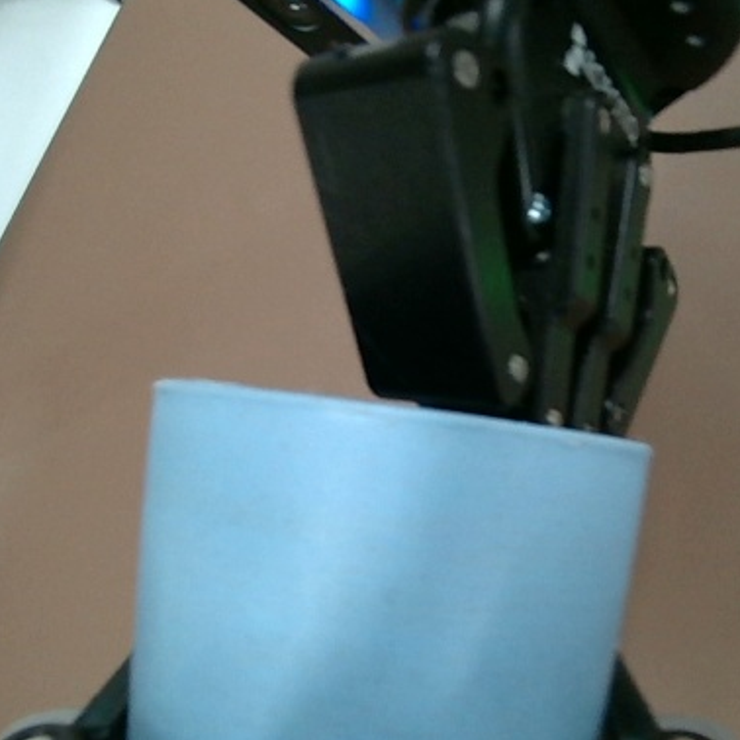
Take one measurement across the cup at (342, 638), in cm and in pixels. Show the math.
Real span ≈ 6.8 cm
Edges: (137, 614), (609, 671)
Span in the image = √((609 − 137)² + (671 − 614)²) = 475 px
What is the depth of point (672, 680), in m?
0.461
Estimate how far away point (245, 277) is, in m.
0.585
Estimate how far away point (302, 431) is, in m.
0.087
